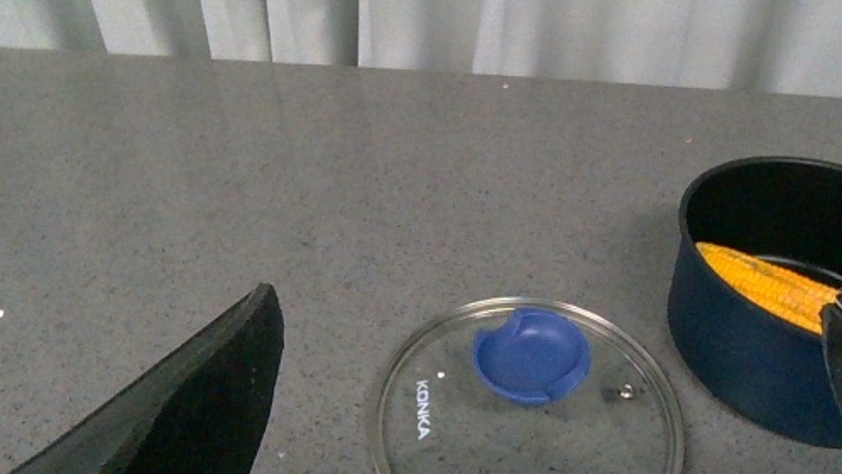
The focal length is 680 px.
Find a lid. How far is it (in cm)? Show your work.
Position in the image: (528, 432)
Opposite edges: (371, 430), (682, 430)
Size in pixels = 682 − 371 = 311 px
Real size ≈ 16.4 cm
Depth = focal length × real size / size in pixels = 680 × 16.4 / 311 = 35.9 cm
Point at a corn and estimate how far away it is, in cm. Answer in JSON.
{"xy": [776, 288], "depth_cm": 36.8}
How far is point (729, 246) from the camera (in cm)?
46.3
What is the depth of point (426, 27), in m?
0.73
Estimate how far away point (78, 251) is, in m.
0.48
